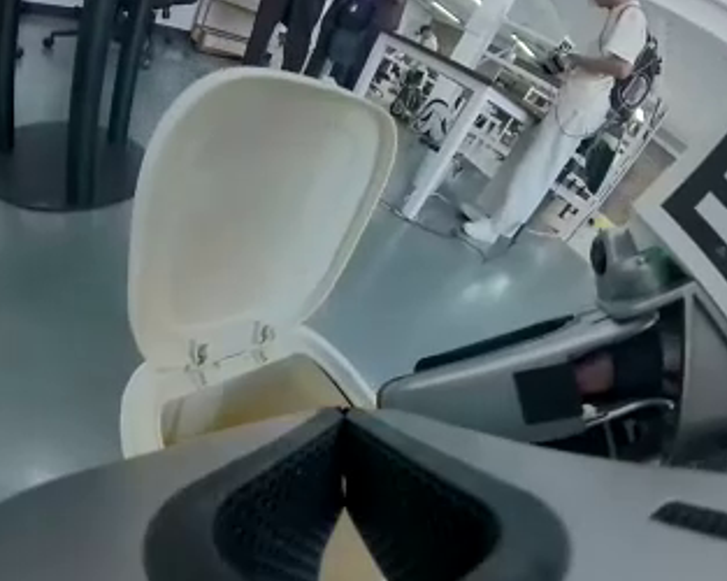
**What's the camera's distance to point (117, 319) in meters? Format: JSON**
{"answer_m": 0.64}

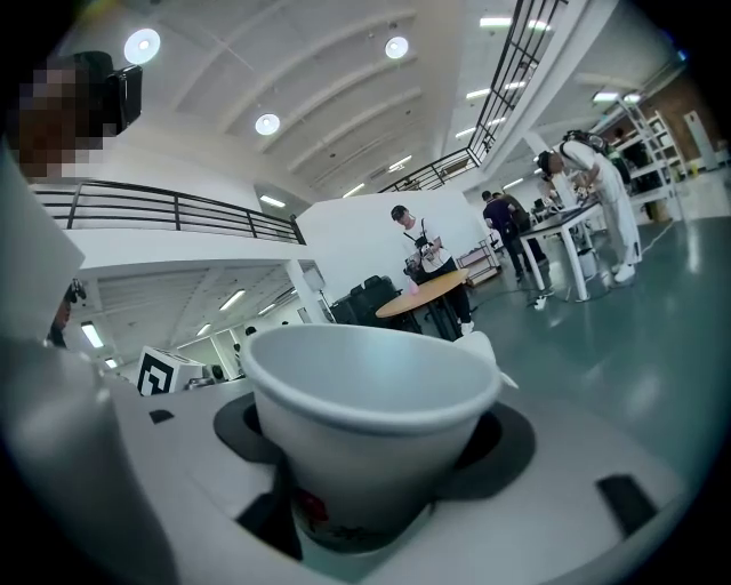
**What's the camera's distance to point (371, 142) in meters? Format: JSON**
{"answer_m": 5.30}

